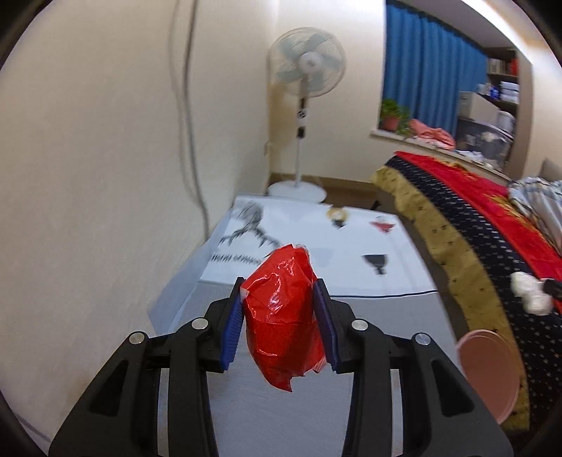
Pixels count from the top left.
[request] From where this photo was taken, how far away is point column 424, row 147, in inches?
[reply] Maybe 55 in.
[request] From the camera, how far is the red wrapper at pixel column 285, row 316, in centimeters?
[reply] 10 cm, roughly.
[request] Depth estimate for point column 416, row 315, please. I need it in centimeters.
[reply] That's 31 cm.
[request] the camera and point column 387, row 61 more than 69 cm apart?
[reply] yes
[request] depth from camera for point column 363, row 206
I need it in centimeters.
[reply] Around 143 cm.
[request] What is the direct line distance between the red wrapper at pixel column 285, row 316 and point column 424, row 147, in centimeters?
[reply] About 189 cm, straight-line.
